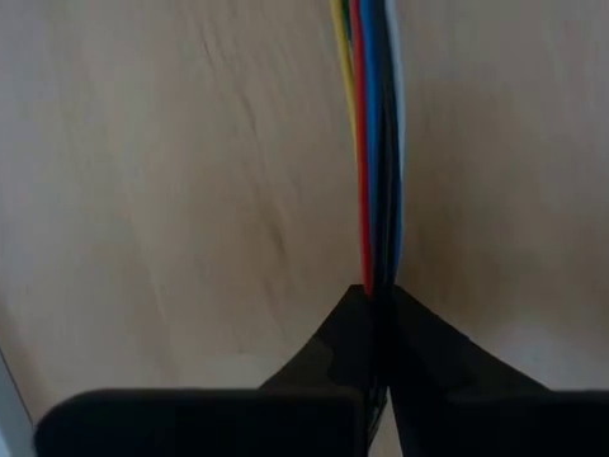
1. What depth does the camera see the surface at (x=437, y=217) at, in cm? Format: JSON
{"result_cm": 9.5}
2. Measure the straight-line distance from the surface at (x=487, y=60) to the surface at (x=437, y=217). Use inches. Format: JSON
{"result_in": 1.4}
